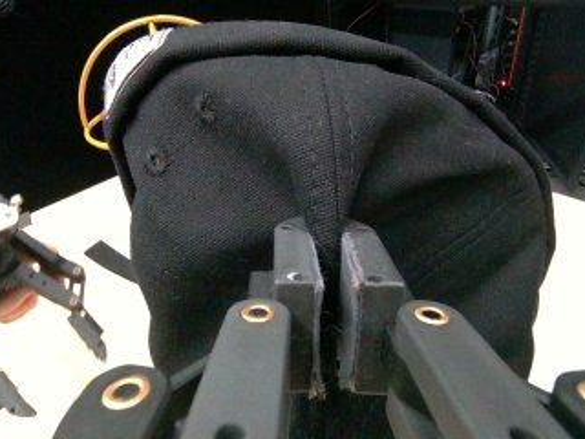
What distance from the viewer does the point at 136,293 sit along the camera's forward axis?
1.421 feet

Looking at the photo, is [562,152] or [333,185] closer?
[333,185]

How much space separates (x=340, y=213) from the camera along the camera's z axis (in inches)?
3.82

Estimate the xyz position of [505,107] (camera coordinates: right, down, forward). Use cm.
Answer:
(94.4, -49.9, 178.2)

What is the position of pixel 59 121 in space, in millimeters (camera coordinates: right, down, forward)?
(-670, -281, 1116)

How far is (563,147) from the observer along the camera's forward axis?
1444 millimetres

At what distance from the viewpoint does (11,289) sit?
0.932ft

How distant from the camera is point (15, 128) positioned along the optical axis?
1057 millimetres

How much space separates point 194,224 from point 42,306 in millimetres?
415

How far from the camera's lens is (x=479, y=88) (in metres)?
1.682

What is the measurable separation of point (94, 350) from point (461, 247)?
0.247 metres

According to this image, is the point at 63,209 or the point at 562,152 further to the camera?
the point at 562,152

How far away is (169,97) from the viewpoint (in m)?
0.121

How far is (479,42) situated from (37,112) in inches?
62.83

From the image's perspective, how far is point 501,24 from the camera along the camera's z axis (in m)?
1.632

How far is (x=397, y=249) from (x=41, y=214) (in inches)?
25.18

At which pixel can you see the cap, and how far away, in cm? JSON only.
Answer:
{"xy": [333, 156], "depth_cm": 9.7}

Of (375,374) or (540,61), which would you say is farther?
(540,61)
